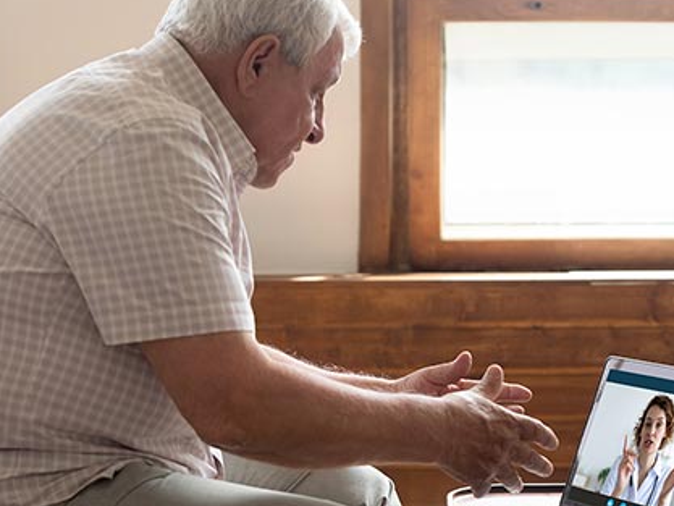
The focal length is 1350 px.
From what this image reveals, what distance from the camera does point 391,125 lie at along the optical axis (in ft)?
9.02

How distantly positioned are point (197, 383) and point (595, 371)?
1466 mm

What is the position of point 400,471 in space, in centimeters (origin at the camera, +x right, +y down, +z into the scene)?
(13, 44, 269)

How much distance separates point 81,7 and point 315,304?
2.44 feet

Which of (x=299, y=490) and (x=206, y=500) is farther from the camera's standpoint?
(x=299, y=490)

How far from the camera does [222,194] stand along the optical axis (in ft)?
4.79

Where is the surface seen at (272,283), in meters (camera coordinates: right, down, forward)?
(-0.13, 0.06, 2.62)

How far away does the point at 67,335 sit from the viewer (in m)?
1.43

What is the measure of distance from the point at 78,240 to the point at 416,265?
1476 millimetres

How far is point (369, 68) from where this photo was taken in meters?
2.70

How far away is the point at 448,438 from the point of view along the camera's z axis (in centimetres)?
150

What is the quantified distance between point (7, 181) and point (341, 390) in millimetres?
420

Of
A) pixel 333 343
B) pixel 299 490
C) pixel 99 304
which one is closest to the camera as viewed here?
pixel 99 304

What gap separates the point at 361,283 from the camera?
8.65 feet

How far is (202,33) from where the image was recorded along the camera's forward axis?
5.15ft

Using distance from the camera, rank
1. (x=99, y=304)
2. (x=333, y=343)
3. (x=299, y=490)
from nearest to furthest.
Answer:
1. (x=99, y=304)
2. (x=299, y=490)
3. (x=333, y=343)

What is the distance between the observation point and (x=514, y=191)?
9.29 ft

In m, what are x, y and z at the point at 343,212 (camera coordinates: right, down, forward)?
(0.01, -0.08, 2.75)

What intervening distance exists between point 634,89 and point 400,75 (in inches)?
19.4

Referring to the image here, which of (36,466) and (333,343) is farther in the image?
(333,343)

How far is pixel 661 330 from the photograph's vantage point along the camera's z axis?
105 inches

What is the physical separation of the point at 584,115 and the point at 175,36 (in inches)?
55.2

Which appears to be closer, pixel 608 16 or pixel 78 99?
pixel 78 99
